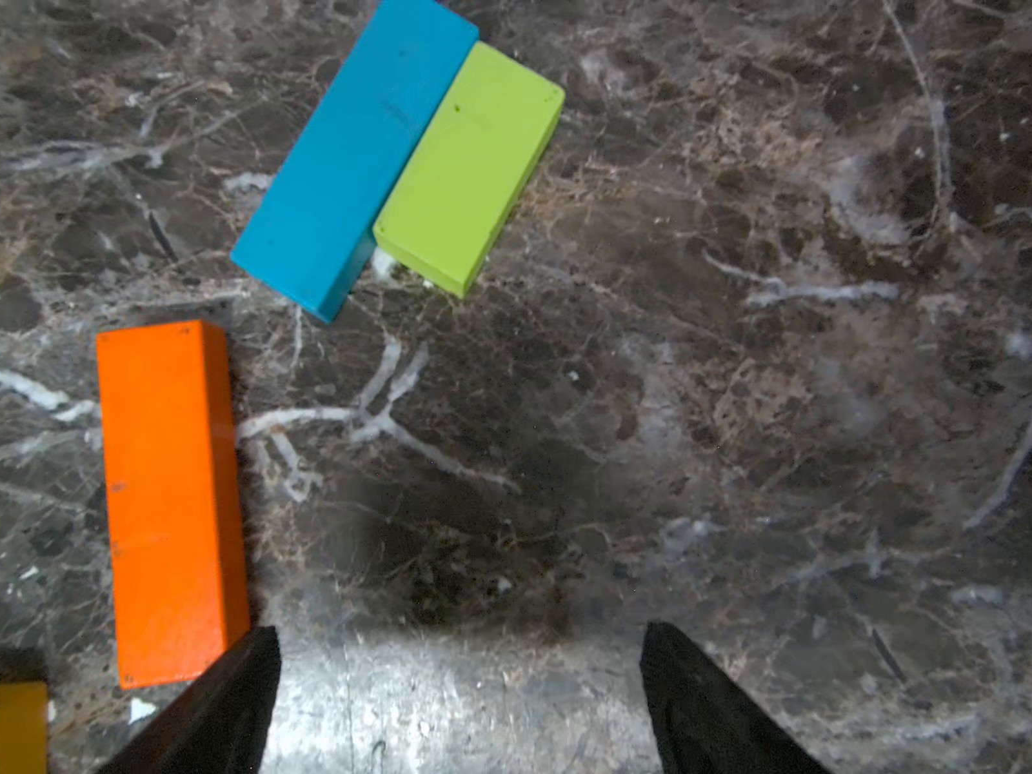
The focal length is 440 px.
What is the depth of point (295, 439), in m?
0.132
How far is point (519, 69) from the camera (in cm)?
12.5
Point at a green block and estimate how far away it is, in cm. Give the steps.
Pixel: (496, 117)
Edge pixels: (419, 142), (517, 195)
Size in the image = √((517 - 419)² + (195 - 142)²) = 111 px
Physical size ≈ 3.2 cm
Distance from the camera = focal length × physical size / size in the image = 440 × 3.2 / 111 = 12.7 cm
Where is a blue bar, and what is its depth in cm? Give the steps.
Pixel: (307, 240)
Edge pixels: (309, 120), (399, 173)
Size in the image = √((399 - 309)² + (173 - 120)²) = 104 px
Physical size ≈ 2.9 cm
Distance from the camera = focal length × physical size / size in the image = 440 × 2.9 / 104 = 12.3 cm
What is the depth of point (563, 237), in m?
0.137
